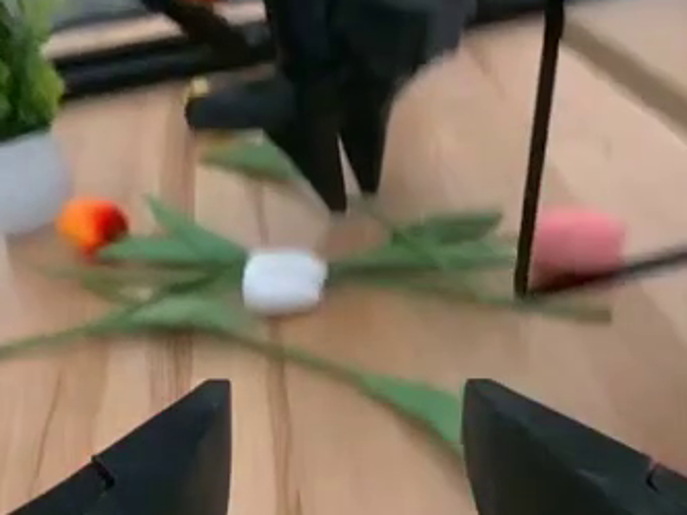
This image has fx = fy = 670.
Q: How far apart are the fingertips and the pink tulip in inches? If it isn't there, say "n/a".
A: around 10.7 inches
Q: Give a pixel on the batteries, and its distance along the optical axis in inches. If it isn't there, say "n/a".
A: n/a
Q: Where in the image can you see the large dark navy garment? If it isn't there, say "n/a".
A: n/a
